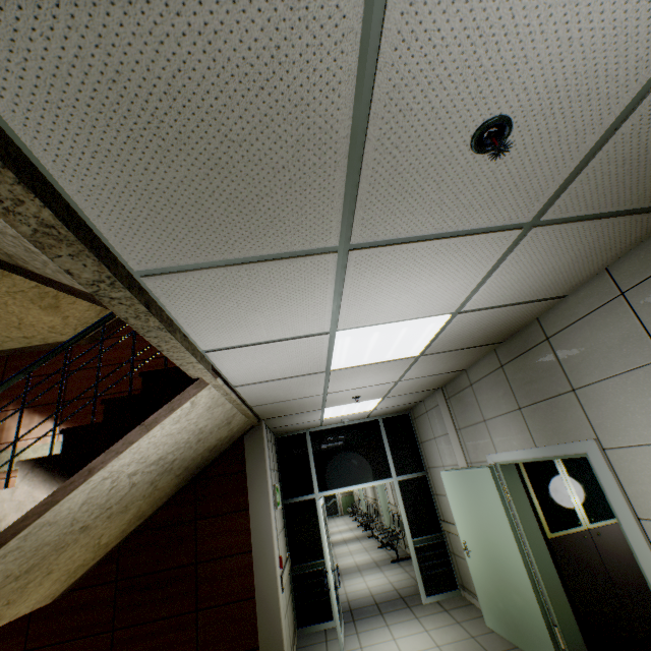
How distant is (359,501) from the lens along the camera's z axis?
17.6m

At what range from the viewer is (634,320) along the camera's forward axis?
2.23m

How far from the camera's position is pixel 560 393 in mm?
2955

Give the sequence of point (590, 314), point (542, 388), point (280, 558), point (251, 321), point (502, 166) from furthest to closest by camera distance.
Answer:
1. point (280, 558)
2. point (542, 388)
3. point (590, 314)
4. point (251, 321)
5. point (502, 166)

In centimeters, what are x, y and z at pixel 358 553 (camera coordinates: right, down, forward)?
(103, 710, 1012)

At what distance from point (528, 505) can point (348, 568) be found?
6.84 meters

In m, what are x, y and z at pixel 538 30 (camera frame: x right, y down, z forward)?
(0.58, -0.81, 0.89)

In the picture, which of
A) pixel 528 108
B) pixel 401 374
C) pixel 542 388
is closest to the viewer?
pixel 528 108

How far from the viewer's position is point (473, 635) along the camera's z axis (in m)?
4.48

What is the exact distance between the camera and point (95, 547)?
3689 mm

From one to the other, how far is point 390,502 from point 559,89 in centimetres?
1156

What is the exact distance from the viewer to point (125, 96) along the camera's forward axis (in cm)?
85

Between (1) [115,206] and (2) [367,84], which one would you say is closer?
(2) [367,84]

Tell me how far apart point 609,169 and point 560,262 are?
2.71ft

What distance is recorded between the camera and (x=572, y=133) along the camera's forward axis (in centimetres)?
122

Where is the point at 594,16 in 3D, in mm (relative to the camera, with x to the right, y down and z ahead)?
(731, -839, 885)

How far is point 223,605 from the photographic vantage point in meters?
4.12

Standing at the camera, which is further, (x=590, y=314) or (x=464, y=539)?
(x=464, y=539)

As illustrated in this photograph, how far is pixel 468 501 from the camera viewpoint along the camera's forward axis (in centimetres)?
471

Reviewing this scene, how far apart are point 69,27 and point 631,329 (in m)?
3.17

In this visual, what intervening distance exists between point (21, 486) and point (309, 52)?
3.10m

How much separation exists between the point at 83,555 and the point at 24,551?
52.6 inches

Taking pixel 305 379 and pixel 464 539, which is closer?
pixel 305 379
